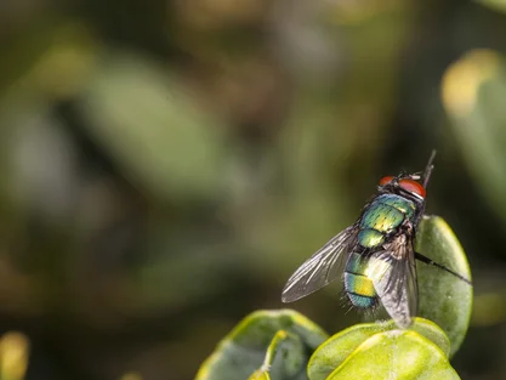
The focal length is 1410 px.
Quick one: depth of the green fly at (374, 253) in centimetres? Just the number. 8.3
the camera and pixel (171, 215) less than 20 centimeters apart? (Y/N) Y.
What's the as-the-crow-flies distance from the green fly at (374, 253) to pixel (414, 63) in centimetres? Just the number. 4.4
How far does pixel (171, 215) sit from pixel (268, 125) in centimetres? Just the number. 1.3
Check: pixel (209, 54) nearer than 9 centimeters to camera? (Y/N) N.
